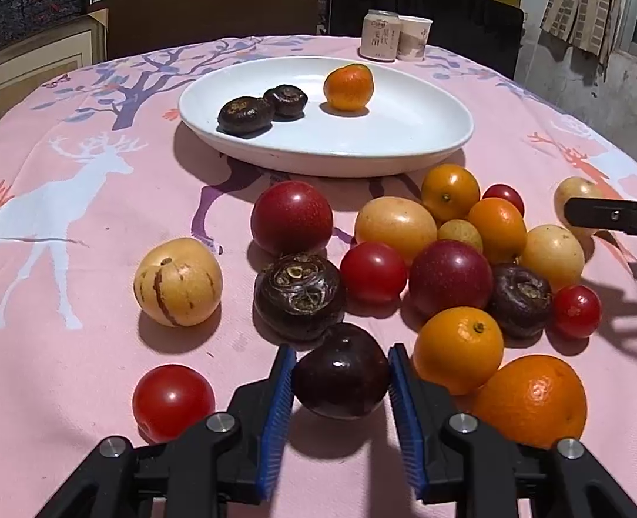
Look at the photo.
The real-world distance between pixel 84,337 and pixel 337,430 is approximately 0.119 m.
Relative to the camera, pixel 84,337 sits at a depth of 0.139 m.
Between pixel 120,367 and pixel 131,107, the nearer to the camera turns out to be pixel 120,367.
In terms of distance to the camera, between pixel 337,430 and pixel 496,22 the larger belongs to pixel 496,22.
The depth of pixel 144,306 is 0.135 m.
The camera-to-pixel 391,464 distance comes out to 0.113 m.
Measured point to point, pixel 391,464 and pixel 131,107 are 0.415 m apart.
